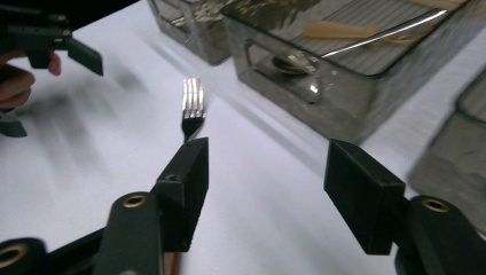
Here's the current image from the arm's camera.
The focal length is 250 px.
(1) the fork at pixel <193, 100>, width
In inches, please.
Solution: 1.0 in
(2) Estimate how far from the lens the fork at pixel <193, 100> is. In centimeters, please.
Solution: 27.0 cm
